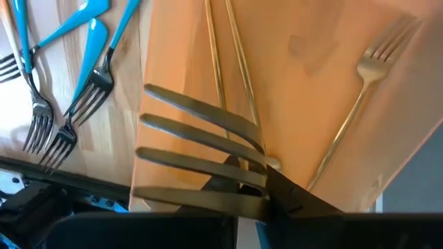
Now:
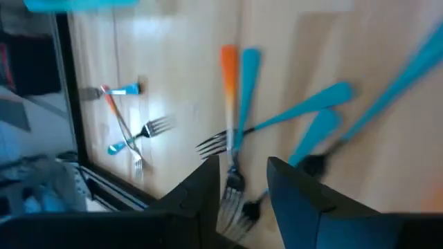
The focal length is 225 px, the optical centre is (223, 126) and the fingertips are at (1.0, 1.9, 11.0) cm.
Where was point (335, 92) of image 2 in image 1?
[98, 1]
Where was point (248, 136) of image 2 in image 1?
[38, 54]
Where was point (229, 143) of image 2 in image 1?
[20, 66]
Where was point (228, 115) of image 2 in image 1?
[9, 34]
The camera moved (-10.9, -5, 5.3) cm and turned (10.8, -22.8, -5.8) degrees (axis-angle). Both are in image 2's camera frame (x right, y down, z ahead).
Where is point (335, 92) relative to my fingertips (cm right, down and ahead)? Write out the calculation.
Same point in image 1: (98, 1)
Lens distortion: small
Corrected for the turn = (98, 1) rotated by (-10.8, 22.8, 5.8) degrees = (212, 56)
Disparity in x = 212 − 335 = -123 px
Pixels from centre = 212 − 223 = -11 px
Depth = (focal length × move right − pixels from centre × move ahead) ÷ disparity = (225 × (-10.9) − (-11) × 5.3) ÷ (-123) = (-2452.5 − (-58.3)) ÷ (-123) = -2394.2 ÷ (-123) = 19.5 cm
Right of the camera = (x − centre x) × depth ÷ focal length = (335 − 223) × 19.5 ÷ 225 = 9.7 cm
Down from the camera = (y − centre y) × depth ÷ focal length = (92 − 126) × 19.5 ÷ 225 = -2.9 cm
From the fingertips = (right, down, depth) − fingertips = (9.7, -2.9, 19.5) − (1.0, 1.9, 11.0) = (8.7, -4.8, 8.5) cm
Would closing now pinch that exact spot? no
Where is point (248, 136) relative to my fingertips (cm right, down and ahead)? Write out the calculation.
Same point in image 1: (38, 54)
Lens distortion: small
Corrected for the turn = (38, 54) rotated by (-10.8, 22.8, 5.8) degrees = (164, 98)
Disparity in x = 164 − 248 = -84 px
Pixels from centre = 164 − 223 = -59 px
Depth = (focal length × move right − pixels from centre × move ahead) ÷ disparity = (225 × (-10.9) − (-59) × 5.3) ÷ (-84) = (-2452.5 − (-312.7)) ÷ (-84) = -2139.8 ÷ (-84) = 25.5 cm
Right of the camera = (x − centre x) × depth ÷ focal length = (248 − 223) × 25.5 ÷ 225 = 2.8 cm
Down from the camera = (y − centre y) × depth ÷ focal length = (136 − 126) × 25.5 ÷ 225 = 1.1 cm
From the fingertips = (right, down, depth) − fingertips = (2.8, 1.1, 25.5) − (1.0, 1.9, 11.0) = (1.8, -0.8, 14.5) cm
Would closing now pinch that exact spot? no
